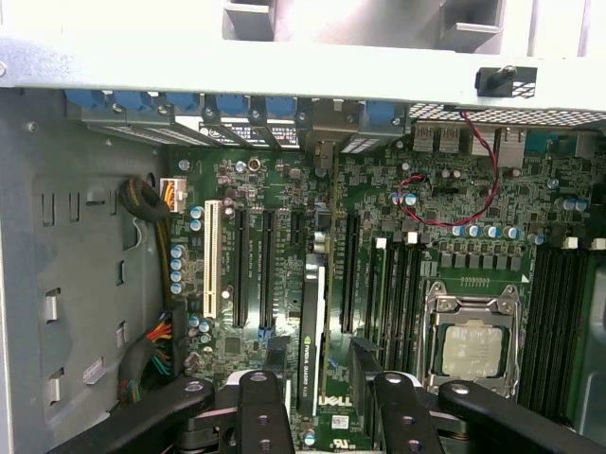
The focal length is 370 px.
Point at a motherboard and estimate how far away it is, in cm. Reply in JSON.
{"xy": [297, 226], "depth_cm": 27.5}
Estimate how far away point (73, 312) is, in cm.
18.0
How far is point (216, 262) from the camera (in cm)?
27.0
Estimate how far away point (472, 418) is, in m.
0.090
